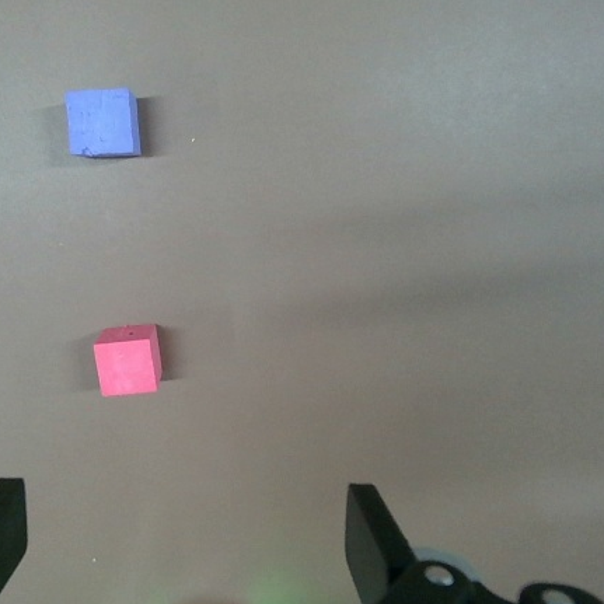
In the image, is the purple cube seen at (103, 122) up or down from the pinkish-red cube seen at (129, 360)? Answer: up
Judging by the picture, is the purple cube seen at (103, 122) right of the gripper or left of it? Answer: left
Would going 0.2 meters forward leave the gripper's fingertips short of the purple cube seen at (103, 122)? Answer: yes
